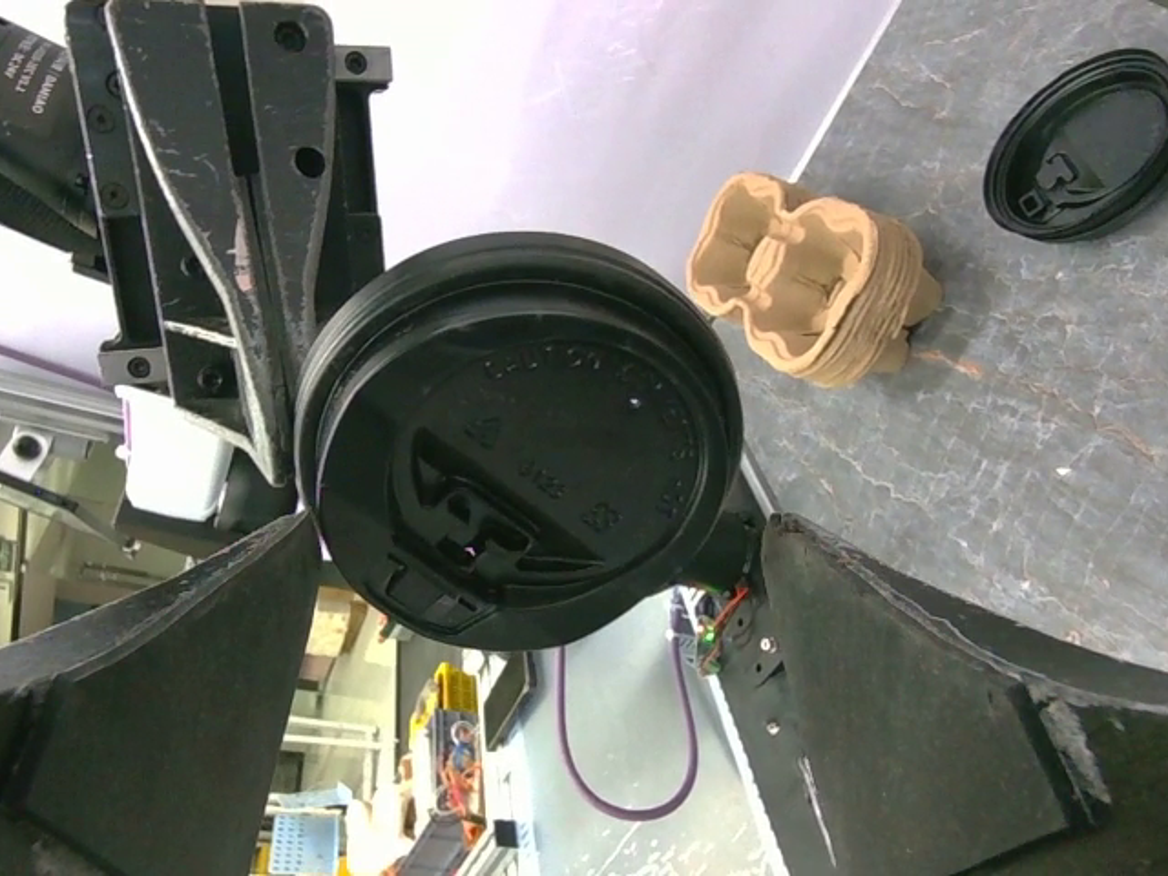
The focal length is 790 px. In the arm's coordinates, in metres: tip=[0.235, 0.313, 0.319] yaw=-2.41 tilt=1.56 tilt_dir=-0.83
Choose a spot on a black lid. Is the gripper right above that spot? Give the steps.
Black lid: pixel (1084, 163)
Going straight down, the gripper lands at: (538, 529)
Error right in the image ≈ 0.034 m
Error up in the image ≈ 0.273 m
Image right, in the arm's axes = (cos(yaw), sin(yaw)) = (cos(-2.41), sin(-2.41)) = (-0.744, -0.668)
Image up, in the arm's axes = (-sin(yaw), cos(yaw)) = (0.668, -0.744)
Move = error right × image right + error up × image up = 0.034 × (-0.744, -0.668) + 0.273 × (0.668, -0.744) = (0.157, -0.226) m
New position = tip + move = (0.235, 0.313) + (0.157, -0.226) = (0.392, 0.087) m
Distance to move = √(0.157² + (-0.226)²) = 0.275 m
Lined up (within 0.02 m)? 0.275 ≥ 0.02, so no
